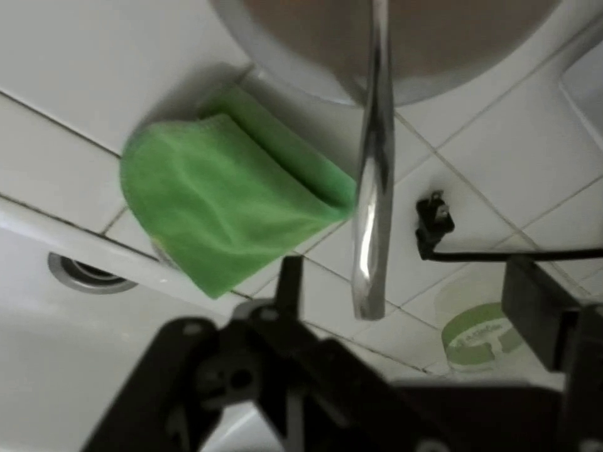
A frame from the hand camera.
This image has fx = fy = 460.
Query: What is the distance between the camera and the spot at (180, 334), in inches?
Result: About 4.3 inches.
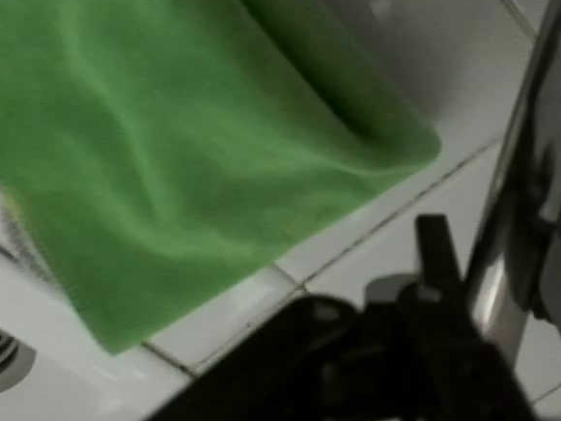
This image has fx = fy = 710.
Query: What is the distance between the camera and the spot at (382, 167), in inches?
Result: About 7.2 inches.
